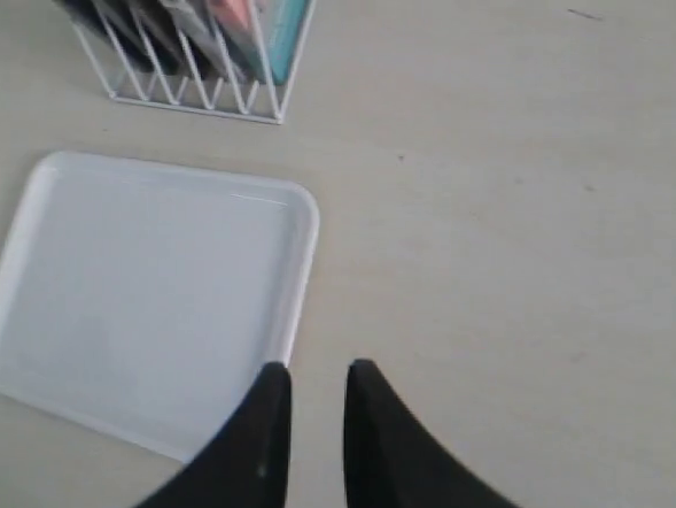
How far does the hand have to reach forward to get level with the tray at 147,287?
The tray at 147,287 lies ahead of the gripper tips, along the gripper axis, by 0.277 meters.

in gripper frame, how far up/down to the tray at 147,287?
The TCP, moving up or down in the gripper's own frame to center on the tray at 147,287, needs to go 0.096 meters down.

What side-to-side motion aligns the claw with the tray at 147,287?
Measured sideways from the fingers, the position of the tray at 147,287 is 0.122 meters left.

